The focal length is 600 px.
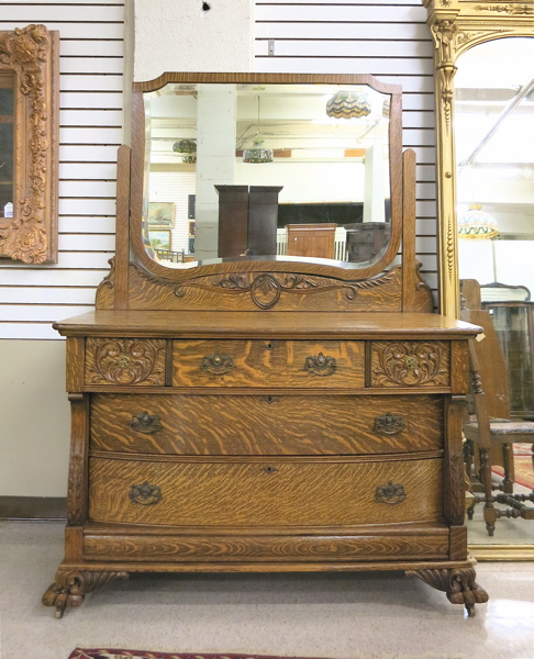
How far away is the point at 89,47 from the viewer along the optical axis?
3.00 m

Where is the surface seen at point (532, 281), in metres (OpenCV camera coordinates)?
(1.29, -0.23, 2.90)

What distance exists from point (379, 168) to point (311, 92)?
0.49 meters

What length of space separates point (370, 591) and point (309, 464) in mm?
636

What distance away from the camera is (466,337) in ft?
7.20

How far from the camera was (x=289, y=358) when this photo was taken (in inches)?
85.7

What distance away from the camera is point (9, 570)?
2.52 meters

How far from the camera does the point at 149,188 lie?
9.27 ft

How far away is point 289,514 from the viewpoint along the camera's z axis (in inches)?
86.5

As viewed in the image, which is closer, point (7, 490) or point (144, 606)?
point (144, 606)

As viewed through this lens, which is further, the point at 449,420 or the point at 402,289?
the point at 402,289

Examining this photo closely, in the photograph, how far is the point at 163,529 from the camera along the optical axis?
7.13 feet

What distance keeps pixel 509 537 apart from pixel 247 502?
1.33 m

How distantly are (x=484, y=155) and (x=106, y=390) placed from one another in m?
2.09

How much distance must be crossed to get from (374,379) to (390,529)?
0.56 m

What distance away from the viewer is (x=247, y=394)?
218 cm

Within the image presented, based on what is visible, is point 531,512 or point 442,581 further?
point 531,512

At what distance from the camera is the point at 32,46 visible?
9.50 feet

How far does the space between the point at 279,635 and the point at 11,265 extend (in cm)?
214

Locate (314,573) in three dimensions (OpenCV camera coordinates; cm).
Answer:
(20, 104, 252)

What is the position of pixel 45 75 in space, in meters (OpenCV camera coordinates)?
(-1.08, -1.25, 2.92)
